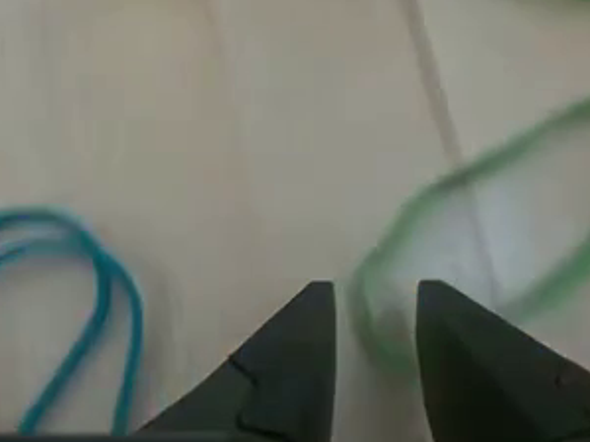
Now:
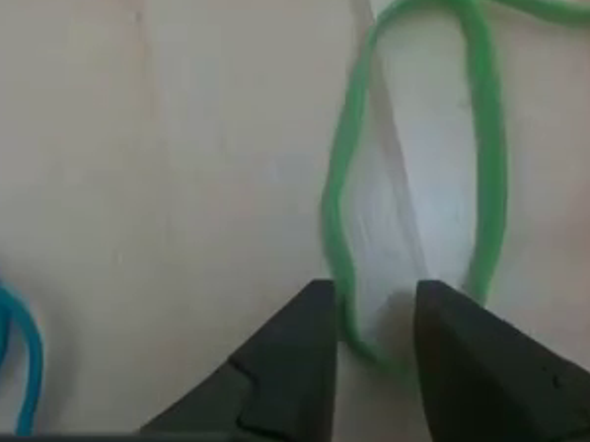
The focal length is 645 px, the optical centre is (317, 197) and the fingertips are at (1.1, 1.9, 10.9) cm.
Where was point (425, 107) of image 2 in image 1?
[473, 85]
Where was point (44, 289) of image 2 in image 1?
[144, 257]
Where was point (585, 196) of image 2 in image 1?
out of view
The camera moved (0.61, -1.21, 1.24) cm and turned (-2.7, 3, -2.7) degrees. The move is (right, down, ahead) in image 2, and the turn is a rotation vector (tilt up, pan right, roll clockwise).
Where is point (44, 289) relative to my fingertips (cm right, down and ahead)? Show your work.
Same point in image 1: (144, 257)
Lens distortion: small
With the camera's turn undone = (144, 257) rotated by (2.7, -3, 2.7) degrees = (106, 218)
Shift in y = 218 - 289 = -71 px
Pixels from centre = 218 - 197 = 21 px
Depth = (focal length × move down - pixels from centre × move ahead) / shift = (645 × (-1.21) - 21 × 1.24) / (-71) = (-780.45 - 26.04) / (-71) = -806.49 / (-71) = 11.4 cm
Right of the camera = (x - centre x) × depth / focal length = (44 - 317) × 11.4 / 645 = -4.8 cm
Down from the camera = (y - centre y) × depth / focal length = (289 - 197) × 11.4 / 645 = 1.6 cm
Offset = (right, down, depth) - fingertips = (-4.8, 1.6, 11.4) - (1.1, 1.9, 10.9) = (-5.9, -0.3, 0.5) cm
Between the fingers? no
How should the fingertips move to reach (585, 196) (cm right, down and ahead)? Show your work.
Same point in image 1: out of view, so can't triangulate
Estimated depth ≈ 12.4 cm
Right of the camera = (x - centre x) × depth / focal length = (585 - 317) × 12.4 / 645 = 5.2 cm
Down from the camera = (y - centre y) × depth / focal length = (196 - 197) × 12.4 / 645 = 0.0 cm
Offset = (right, down, depth) - fingertips = (5.2, 0.0, 12.4) - (1.1, 1.9, 10.9) = (4.1, -1.9, 1.5) cm
Between the fingers? no
